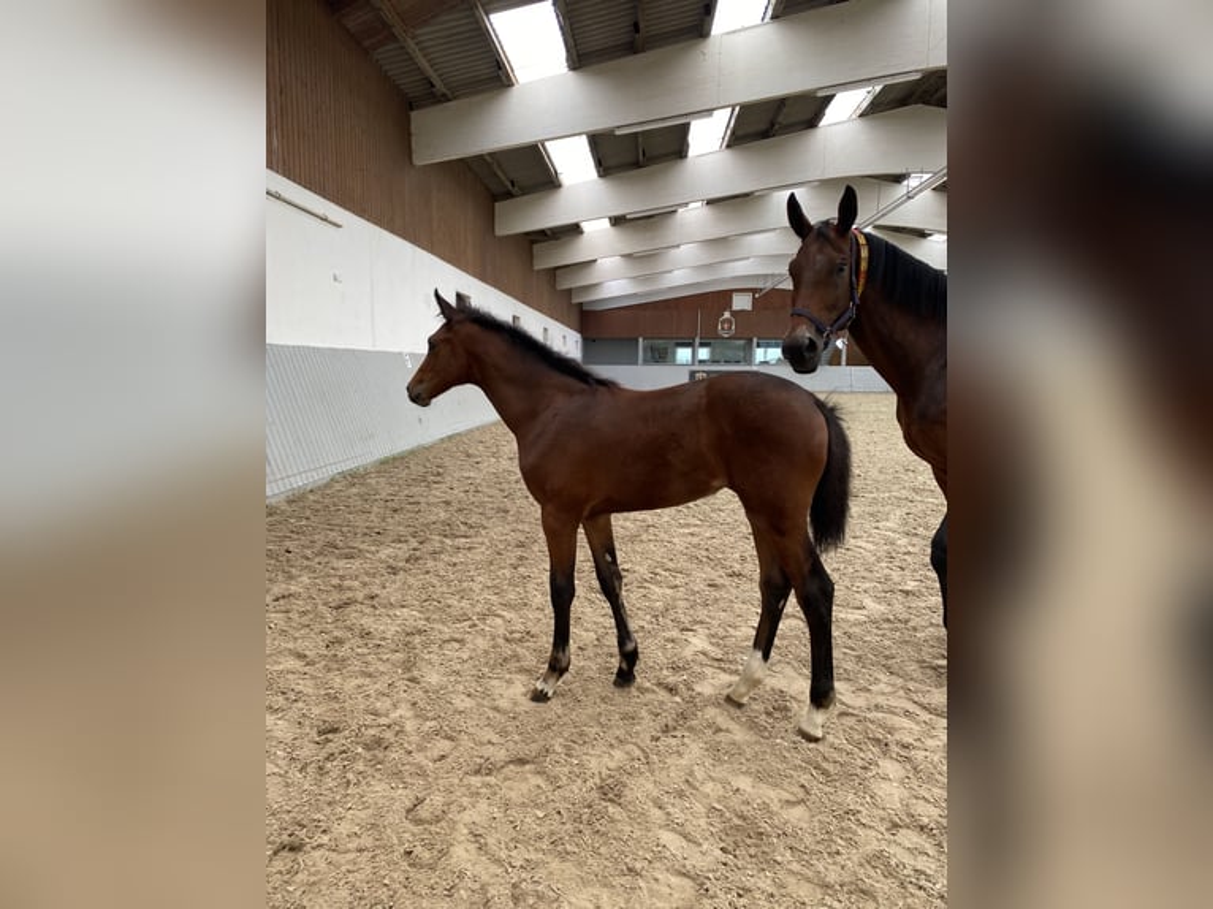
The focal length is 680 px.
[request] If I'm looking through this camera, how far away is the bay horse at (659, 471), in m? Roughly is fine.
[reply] The camera is 2.6 metres from the bay horse at (659, 471).
